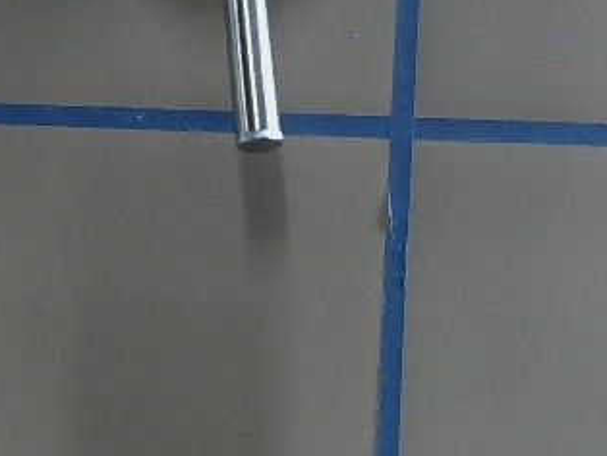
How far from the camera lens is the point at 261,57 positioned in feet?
1.15

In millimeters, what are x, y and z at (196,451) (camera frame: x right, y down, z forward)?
(-48, 99, 397)

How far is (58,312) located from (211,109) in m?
0.12

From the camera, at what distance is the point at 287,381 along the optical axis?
0.40 m

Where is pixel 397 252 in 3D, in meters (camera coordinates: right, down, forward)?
(0.041, 0.011, 0.397)

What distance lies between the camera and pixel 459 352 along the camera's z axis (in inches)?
15.48

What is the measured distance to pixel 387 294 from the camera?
1.299 ft

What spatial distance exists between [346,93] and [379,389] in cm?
13.2

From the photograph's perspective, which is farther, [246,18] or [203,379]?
[203,379]

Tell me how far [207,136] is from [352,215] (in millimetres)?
75

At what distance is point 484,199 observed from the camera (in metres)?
0.40

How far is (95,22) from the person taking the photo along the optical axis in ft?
1.34

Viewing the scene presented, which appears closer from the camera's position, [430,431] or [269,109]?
[269,109]

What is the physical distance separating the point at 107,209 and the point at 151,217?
0.82 inches

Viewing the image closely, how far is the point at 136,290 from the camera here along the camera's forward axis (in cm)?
40.2

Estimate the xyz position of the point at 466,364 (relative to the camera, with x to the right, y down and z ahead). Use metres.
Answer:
(0.071, 0.059, 0.393)

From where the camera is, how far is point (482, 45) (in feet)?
1.31

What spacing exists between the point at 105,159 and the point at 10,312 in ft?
0.27

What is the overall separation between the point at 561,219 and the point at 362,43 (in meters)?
0.12

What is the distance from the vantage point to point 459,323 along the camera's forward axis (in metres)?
0.39
